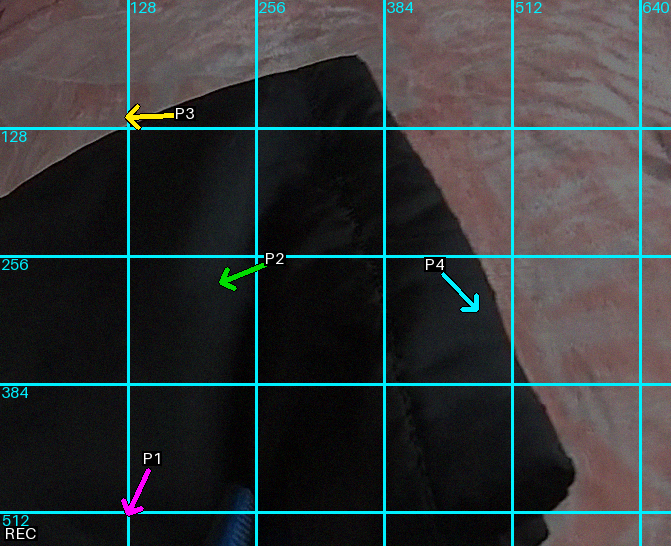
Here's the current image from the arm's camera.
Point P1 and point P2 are 2.6in apart.
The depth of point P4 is 5.0in.
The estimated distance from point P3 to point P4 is 8.7in.
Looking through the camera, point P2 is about 6.2in away.
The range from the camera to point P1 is 5.0in.
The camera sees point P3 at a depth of 11.0in.
